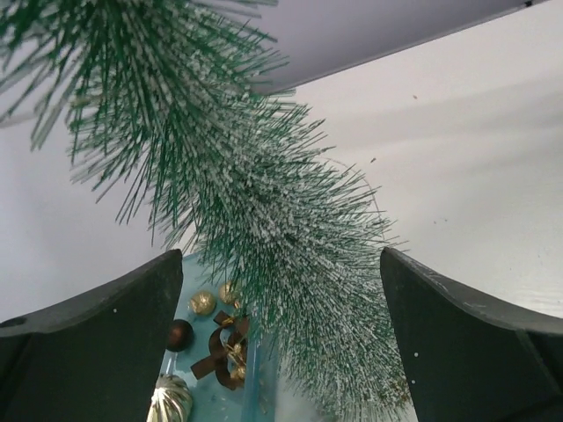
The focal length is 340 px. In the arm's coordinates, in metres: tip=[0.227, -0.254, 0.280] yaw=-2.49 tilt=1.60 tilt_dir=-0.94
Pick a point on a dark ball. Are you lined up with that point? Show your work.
Dark ball: at (180, 336)
Where the gripper would land, going straight down: (436, 392)
Error right in the picture ≈ -0.325 m
Error up in the picture ≈ 0.110 m
Picture right, in the arm's axes = (cos(yaw), sin(yaw)) = (cos(-2.49), sin(-2.49)) = (-0.795, -0.606)
Picture up, in the arm's axes = (-sin(yaw), cos(yaw)) = (0.606, -0.795)
Move = error right × picture right + error up × picture up = -0.325 × (-0.795, -0.606) + 0.110 × (0.606, -0.795) = (0.325, 0.110) m
Goal = tip + move = (0.227, -0.254) + (0.325, 0.110) = (0.552, -0.144) m
Length of the move = √(0.325² + 0.110²) = 0.343 m
Lined up (within 0.02 m)? 0.343 ≥ 0.02, so no
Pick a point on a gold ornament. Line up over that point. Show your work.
Gold ornament: at (204, 302)
Where the gripper would land, going straight down: (436, 392)
Error right in the picture ≈ -0.293 m
Error up in the picture ≈ 0.158 m
Picture right, in the arm's axes = (cos(yaw), sin(yaw)) = (cos(-2.49), sin(-2.49)) = (-0.795, -0.606)
Picture up, in the arm's axes = (-sin(yaw), cos(yaw)) = (0.606, -0.795)
Move = error right × picture right + error up × picture up = -0.293 × (-0.795, -0.606) + 0.158 × (0.606, -0.795) = (0.329, 0.052) m
Goal = tip + move = (0.227, -0.254) + (0.329, 0.052) = (0.556, -0.202) m
Length of the move = √(0.329² + 0.052²) = 0.333 m
Lined up before the move (within 0.02 m)? 0.333 ≥ 0.02, so no
